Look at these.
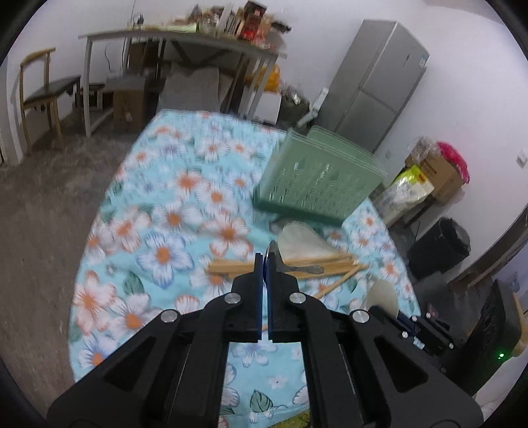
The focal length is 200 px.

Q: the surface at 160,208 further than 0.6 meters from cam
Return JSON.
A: {"value": false}
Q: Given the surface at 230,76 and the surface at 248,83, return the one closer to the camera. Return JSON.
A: {"value": "surface at 230,76"}
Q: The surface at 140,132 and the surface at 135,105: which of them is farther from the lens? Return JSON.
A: {"value": "surface at 140,132"}
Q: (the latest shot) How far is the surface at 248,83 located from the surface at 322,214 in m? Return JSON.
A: {"value_m": 1.752}
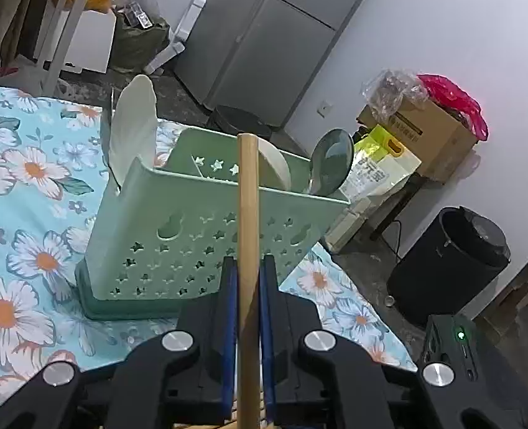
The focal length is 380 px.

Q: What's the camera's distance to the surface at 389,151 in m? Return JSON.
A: {"value_m": 1.524}
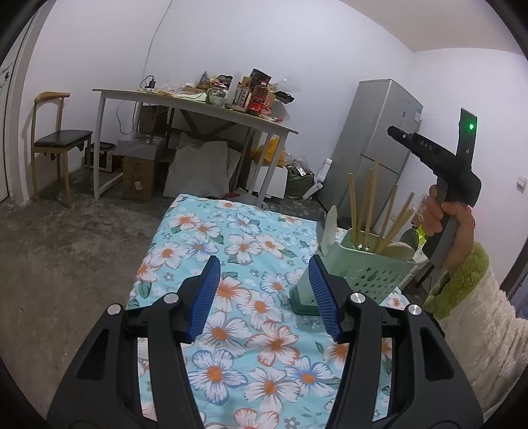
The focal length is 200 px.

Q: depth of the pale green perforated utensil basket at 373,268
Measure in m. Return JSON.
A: {"value_m": 0.259}
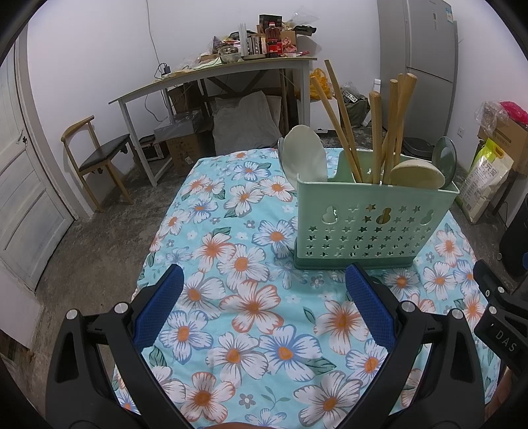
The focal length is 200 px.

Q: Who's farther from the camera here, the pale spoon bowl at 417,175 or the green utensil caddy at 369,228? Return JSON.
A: {"value": "green utensil caddy"}
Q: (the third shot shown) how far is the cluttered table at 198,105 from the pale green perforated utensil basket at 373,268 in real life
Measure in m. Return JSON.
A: {"value_m": 0.968}
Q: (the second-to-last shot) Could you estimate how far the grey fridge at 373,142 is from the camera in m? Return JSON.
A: {"value_m": 1.698}
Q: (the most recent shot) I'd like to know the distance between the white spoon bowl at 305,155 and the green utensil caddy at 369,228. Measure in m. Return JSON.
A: {"value_m": 0.105}
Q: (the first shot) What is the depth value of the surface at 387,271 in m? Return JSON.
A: {"value_m": 0.340}
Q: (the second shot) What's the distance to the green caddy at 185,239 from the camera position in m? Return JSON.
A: {"value_m": 0.248}
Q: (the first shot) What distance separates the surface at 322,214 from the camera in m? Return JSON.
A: {"value_m": 0.356}
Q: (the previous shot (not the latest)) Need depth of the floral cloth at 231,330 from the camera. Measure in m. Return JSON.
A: {"value_m": 0.213}
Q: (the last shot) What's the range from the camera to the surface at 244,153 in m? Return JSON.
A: {"value_m": 0.464}
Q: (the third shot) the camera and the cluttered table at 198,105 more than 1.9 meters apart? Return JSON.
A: {"value": false}
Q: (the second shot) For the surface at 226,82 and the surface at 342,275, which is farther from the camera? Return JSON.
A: {"value": "surface at 226,82"}
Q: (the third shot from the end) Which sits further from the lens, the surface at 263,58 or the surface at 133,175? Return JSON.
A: {"value": "surface at 263,58"}
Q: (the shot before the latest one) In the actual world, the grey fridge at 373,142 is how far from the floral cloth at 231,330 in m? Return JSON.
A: {"value_m": 2.012}
